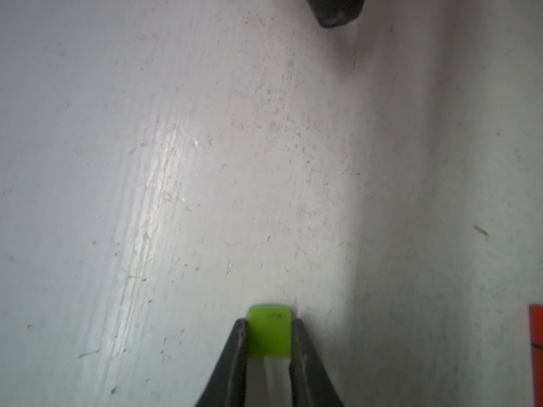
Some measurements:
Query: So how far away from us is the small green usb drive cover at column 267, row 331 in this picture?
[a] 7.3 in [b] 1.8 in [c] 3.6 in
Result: c
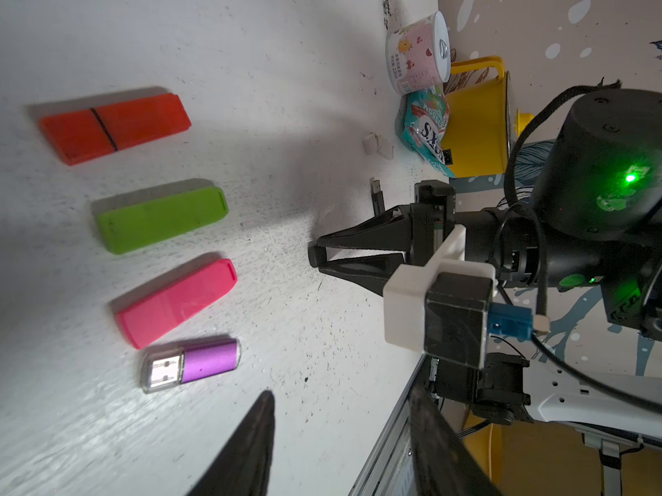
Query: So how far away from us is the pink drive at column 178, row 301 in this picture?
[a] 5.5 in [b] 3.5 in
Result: a
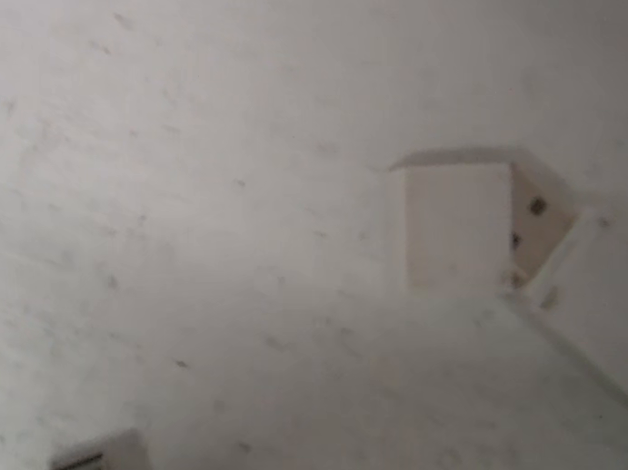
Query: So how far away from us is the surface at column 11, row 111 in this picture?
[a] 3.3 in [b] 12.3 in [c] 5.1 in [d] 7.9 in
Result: a
